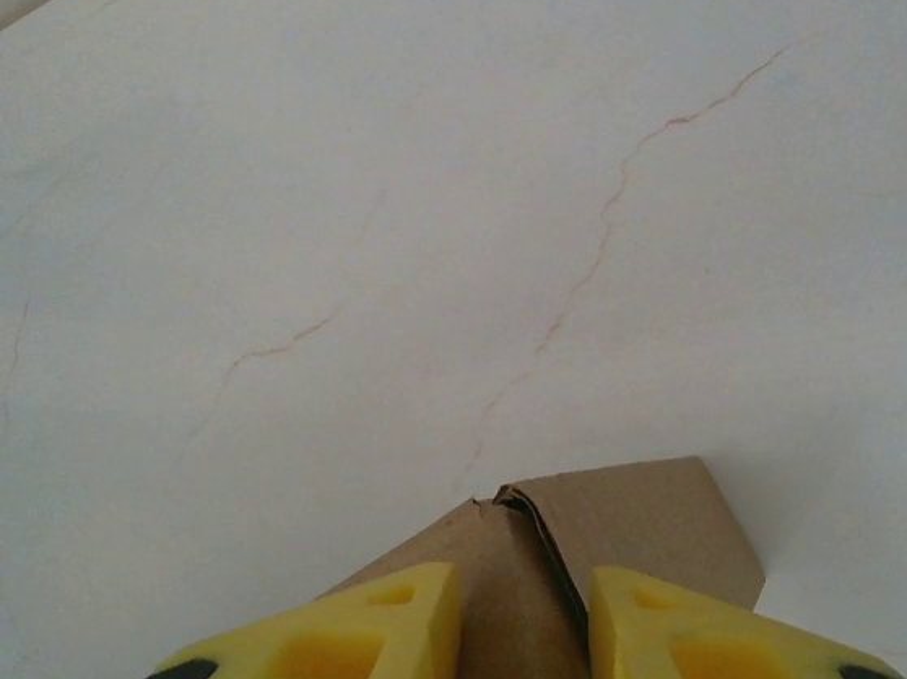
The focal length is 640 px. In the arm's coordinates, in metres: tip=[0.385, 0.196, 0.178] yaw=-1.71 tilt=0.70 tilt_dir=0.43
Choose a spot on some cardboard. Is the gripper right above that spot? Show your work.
Cardboard: pixel (525, 548)
Where the gripper would land: (526, 596)
Offset right in the picture ≈ -0.001 m
Offset up in the picture ≈ 0.007 m
Picture right, in the arm's axes = (cos(yaw), sin(yaw)) = (cos(-1.71), sin(-1.71)) = (-0.139, -0.990)
Picture up, in the arm's axes = (-sin(yaw), cos(yaw)) = (0.990, -0.139)
Move = offset right * picture right + offset up * picture up = -0.001 * (-0.139, -0.990) + 0.007 * (0.990, -0.139) = (0.007, 0.000) m
Goal = tip + move = (0.385, 0.196) + (0.007, 0.000) = (0.392, 0.196) m
Distance to move = sqrt(0.007^2 + 0.000^2) = 0.007 m
Lined up (within 0.02 m)? 0.007 < 0.02, so yes
